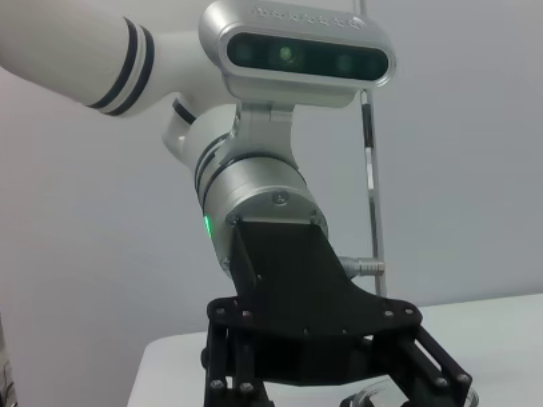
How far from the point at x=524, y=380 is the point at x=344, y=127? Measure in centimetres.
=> 31.1 cm
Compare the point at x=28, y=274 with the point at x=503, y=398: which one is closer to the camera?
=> the point at x=503, y=398
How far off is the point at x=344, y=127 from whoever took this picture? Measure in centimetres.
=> 79.4 cm
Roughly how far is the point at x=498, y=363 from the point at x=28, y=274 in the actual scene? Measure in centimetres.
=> 45.5 cm
